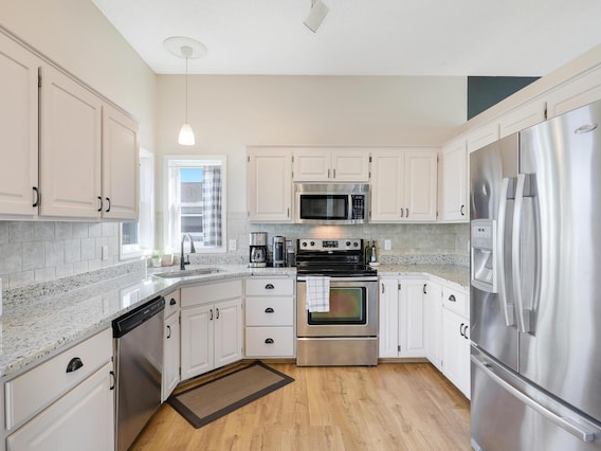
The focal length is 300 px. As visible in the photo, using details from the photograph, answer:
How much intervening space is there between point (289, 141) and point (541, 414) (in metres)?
3.03

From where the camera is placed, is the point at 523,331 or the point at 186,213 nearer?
the point at 523,331

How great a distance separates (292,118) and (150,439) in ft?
10.4

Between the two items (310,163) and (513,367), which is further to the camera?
(310,163)

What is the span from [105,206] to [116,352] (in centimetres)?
93

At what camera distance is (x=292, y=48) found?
2.90 m

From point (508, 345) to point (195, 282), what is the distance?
7.02ft

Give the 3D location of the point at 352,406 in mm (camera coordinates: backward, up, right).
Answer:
(-2329, -1387, 400)

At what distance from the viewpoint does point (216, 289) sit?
104 inches

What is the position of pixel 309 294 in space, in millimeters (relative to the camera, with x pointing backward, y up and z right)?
(-2855, -655, 82)

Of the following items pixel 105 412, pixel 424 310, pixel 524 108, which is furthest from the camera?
pixel 424 310

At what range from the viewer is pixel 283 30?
8.53 ft

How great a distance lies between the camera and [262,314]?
291 cm

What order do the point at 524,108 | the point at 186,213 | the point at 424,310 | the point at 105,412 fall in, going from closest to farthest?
the point at 105,412 → the point at 524,108 → the point at 424,310 → the point at 186,213

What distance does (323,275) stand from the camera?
9.51 feet

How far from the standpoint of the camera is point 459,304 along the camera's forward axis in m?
2.41

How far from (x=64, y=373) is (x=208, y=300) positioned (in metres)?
1.43

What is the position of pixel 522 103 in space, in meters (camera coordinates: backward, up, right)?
(-2.20, 0.88, 1.59)

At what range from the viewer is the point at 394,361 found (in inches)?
120

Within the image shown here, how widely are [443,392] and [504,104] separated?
7.89ft

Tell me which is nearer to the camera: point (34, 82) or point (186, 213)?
point (34, 82)

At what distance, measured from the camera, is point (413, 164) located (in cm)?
324

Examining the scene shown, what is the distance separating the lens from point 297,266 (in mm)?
3235
